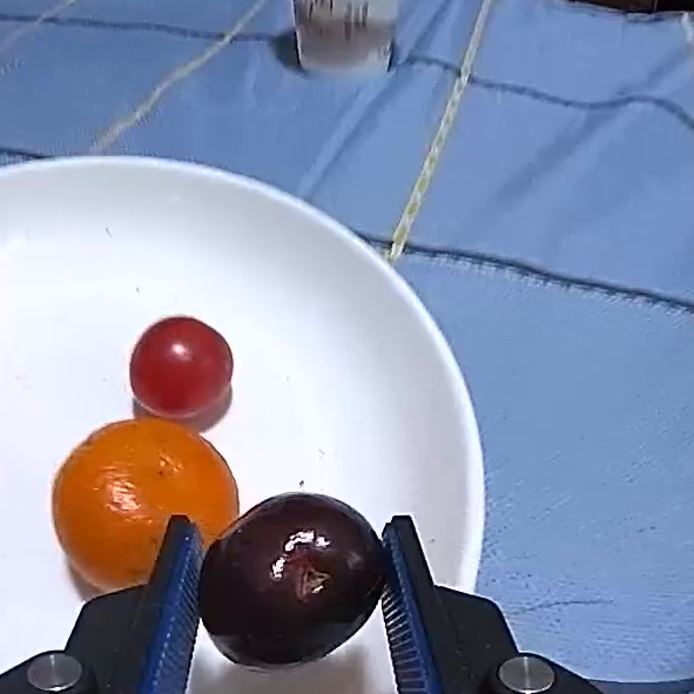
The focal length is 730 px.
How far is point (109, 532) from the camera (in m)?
0.161
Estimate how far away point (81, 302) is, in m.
0.253
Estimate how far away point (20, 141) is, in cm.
35.0
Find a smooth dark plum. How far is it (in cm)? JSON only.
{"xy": [291, 577], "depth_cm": 10.6}
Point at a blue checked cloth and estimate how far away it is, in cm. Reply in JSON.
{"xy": [641, 284], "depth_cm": 27.6}
